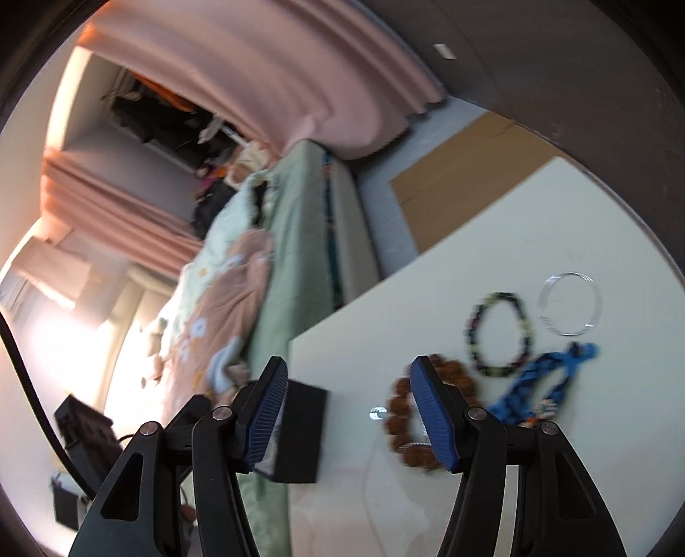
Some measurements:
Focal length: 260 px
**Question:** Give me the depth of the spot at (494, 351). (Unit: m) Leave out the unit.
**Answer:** 0.180

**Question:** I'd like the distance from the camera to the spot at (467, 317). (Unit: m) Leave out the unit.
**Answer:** 0.211

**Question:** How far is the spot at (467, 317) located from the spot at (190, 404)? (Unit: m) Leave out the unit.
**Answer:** 0.230

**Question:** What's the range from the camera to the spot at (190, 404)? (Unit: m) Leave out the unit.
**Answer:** 0.152

